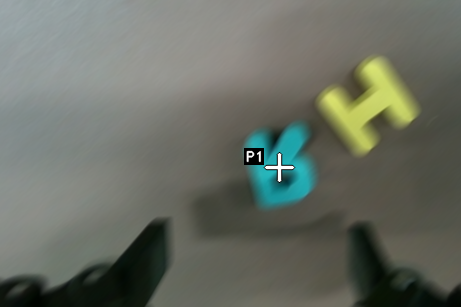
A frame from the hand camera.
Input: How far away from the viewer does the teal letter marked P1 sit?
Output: about 14.9cm
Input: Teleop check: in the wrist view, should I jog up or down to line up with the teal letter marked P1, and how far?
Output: up 4.0cm
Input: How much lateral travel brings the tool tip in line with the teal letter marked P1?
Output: right 1.0cm
